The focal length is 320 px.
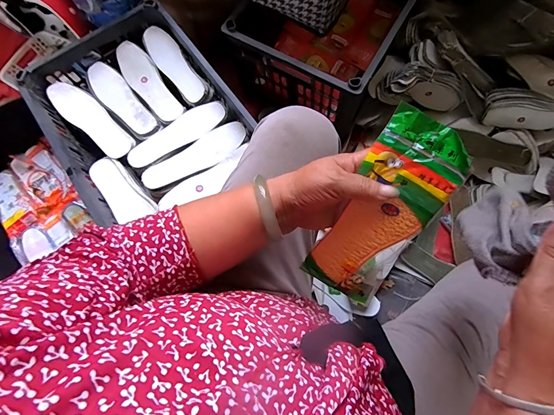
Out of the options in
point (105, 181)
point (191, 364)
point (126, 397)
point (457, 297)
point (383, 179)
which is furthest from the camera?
point (105, 181)

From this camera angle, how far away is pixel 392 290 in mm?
790

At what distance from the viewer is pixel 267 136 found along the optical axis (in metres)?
0.416

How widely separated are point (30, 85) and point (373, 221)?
0.769 metres

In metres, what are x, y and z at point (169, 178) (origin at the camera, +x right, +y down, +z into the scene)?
(-0.220, -0.060, 0.672)

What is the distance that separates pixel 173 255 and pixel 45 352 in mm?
140

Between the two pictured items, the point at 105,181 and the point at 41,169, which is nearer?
the point at 105,181

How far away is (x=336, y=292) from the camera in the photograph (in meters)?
0.774

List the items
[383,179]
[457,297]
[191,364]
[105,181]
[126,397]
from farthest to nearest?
[105,181], [457,297], [383,179], [191,364], [126,397]

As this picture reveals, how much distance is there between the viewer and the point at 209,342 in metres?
0.227

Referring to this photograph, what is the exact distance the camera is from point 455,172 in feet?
0.927

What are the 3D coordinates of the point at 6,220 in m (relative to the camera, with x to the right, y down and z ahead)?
(-0.682, 0.032, 0.855)

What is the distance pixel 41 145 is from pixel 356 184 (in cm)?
95.0

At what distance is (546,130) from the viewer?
2.544ft

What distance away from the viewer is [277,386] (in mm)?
222

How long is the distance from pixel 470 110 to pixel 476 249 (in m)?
0.618

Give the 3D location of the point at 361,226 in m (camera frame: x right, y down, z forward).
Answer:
(0.088, 0.019, 0.327)

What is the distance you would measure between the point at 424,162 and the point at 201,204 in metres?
0.222

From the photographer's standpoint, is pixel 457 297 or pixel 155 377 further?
pixel 457 297

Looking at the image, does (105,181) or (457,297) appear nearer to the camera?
(457,297)

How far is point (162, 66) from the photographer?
74.5 cm

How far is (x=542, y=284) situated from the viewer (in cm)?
20.9

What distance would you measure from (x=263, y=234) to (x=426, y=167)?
0.171 meters
